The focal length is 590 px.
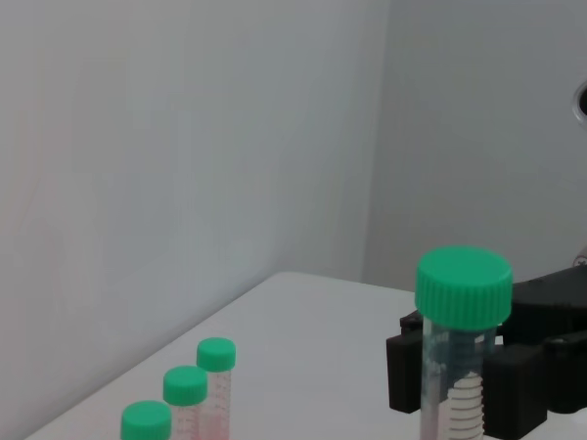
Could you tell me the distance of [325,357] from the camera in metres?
0.579

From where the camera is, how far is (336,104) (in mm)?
947

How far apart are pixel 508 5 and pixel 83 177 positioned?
89.7 cm

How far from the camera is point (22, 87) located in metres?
0.395

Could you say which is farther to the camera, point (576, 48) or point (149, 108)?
point (576, 48)

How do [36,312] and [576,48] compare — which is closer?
[36,312]

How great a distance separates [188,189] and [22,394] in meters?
0.242

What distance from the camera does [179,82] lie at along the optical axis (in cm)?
55.4

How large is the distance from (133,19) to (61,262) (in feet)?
0.667

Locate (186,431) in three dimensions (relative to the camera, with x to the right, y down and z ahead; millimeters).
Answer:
(-51, 102, 288)

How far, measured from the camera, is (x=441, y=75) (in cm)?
113.8

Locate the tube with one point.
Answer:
[461, 377]

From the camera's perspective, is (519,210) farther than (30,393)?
Yes

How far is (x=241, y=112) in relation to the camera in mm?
669

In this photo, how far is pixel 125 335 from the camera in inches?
21.00

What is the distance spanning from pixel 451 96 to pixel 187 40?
70.8 cm

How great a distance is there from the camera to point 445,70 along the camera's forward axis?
3.719 ft

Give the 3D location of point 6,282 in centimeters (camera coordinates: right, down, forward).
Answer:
(-19.4, 4.2, 40.5)
